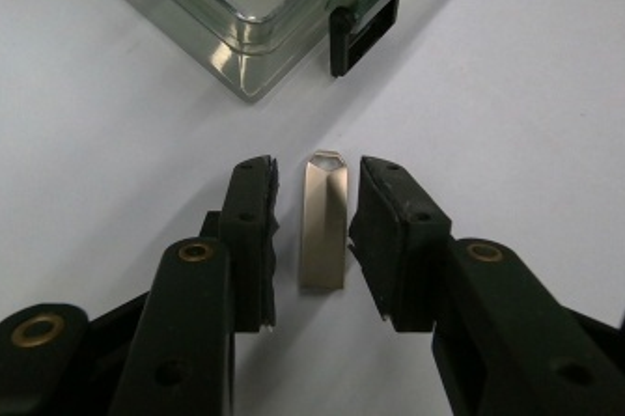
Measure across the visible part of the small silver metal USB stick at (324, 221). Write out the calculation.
Actual size ≈ 1.1 cm
Endpoints: (300, 220), (345, 222)
Size in the image = sqrt((345 - 300)^2 + (222 - 220)^2) = 45 px
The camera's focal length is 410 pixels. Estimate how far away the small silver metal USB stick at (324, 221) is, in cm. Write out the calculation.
Distance = focal length * actual size / size in the image = 410 * 1.1 / 45 = 10.0 cm
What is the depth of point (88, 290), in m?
0.103
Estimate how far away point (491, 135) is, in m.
0.126
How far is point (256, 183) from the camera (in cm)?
8.4
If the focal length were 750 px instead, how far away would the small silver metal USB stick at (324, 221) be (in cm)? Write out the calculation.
Distance = focal length * actual size / size in the image = 750 * 1.1 / 45 = 18.3 cm
